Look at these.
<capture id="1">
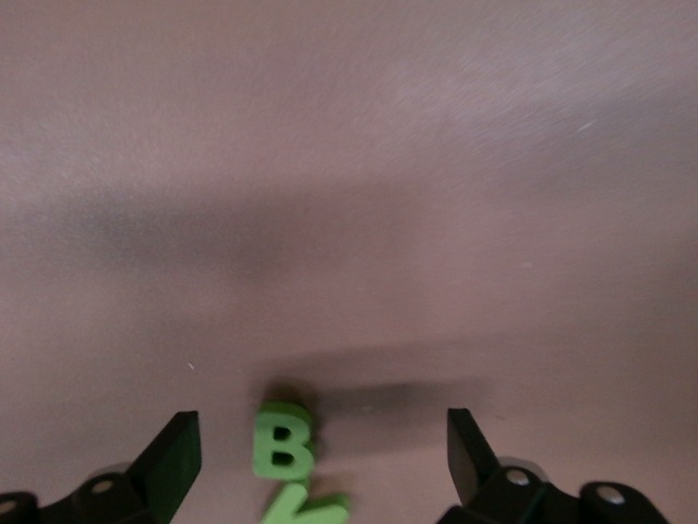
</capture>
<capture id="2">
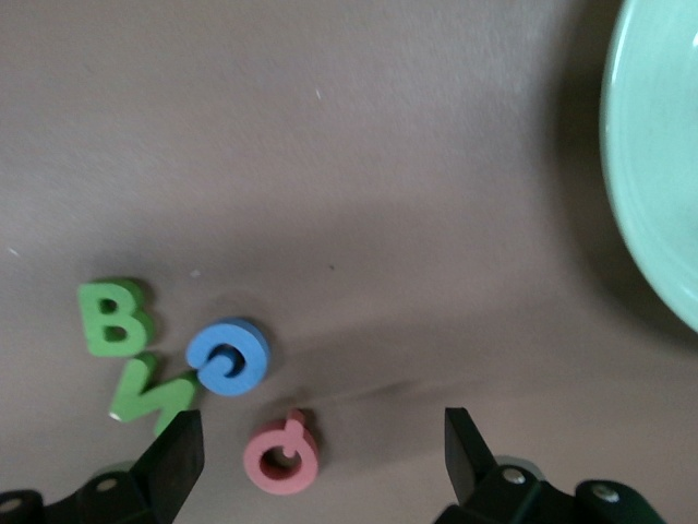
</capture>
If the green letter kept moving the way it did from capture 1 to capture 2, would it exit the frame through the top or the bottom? the top
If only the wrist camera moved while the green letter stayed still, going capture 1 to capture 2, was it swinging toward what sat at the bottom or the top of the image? the bottom
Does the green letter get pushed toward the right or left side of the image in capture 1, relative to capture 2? right
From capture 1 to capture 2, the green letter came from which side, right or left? right
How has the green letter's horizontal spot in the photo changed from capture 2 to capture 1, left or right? right
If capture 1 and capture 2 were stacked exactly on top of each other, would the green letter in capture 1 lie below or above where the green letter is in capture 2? below
